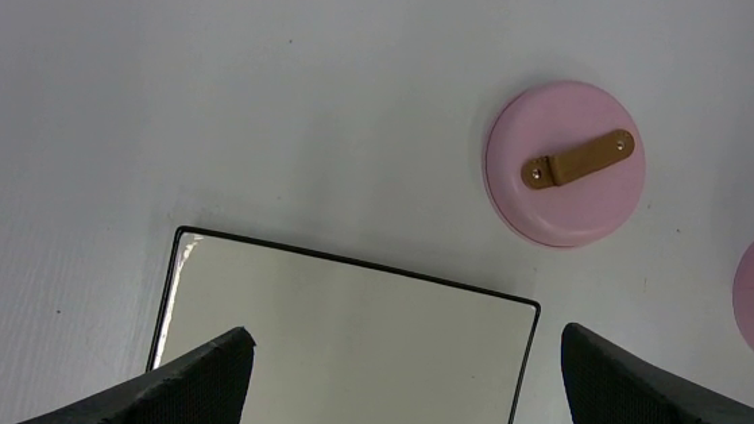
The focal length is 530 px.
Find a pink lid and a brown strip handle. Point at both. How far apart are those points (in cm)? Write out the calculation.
Pink lid: pixel (556, 116), depth ≈ 33.0 cm
Brown strip handle: pixel (559, 168), depth ≈ 31.7 cm
Difference in the image plane ≈ 3.5 cm
Depth difference = 33.0 − 31.7 = 1.3 cm
Straight-line distance = √(difference in the image plane² + depth difference²) = √(3.5² + 1.3²) = 3.7 cm
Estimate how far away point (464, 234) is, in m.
0.34
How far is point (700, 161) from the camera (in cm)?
38.0
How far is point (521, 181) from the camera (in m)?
0.32
